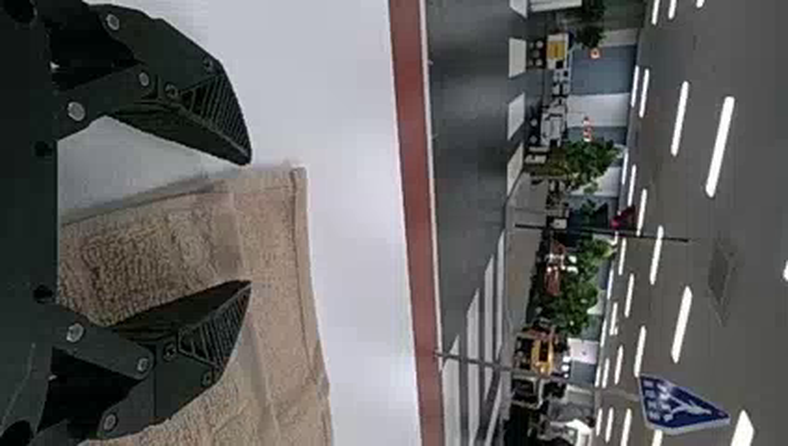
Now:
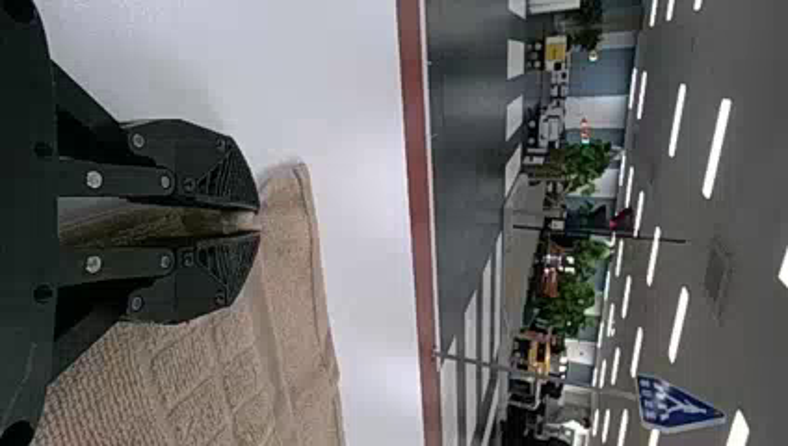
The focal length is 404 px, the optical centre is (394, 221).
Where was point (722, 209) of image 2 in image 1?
[725, 207]
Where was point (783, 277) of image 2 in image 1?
[787, 276]
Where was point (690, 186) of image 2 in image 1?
[693, 185]
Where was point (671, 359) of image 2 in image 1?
[675, 359]
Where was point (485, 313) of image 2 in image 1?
[488, 312]
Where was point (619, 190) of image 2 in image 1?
[622, 188]
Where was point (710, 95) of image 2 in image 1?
[713, 93]
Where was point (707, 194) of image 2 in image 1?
[710, 192]
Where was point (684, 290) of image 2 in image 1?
[688, 290]
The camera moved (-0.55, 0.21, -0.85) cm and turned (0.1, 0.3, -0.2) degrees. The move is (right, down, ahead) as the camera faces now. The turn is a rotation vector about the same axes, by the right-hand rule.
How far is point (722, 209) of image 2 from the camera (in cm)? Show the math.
Same point in image 1: (725, 207)
Lens distortion: small
Corrected for the turn = (725, 207) rotated by (-0.1, -0.3, 0.2) degrees = (722, 209)
Disparity in x = 722 − 722 = 0 px, too small to triangulate
Estimated depth ≈ 475.8 cm
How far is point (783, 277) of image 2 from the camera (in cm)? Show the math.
Same point in image 1: (787, 276)
Lens distortion: small
Corrected for the turn = (787, 276) rotated by (-0.1, -0.3, 0.2) degrees = (783, 278)
Disparity in y = 278 − 277 = 1 px, too small to triangulate
Estimated depth ≈ 323.6 cm
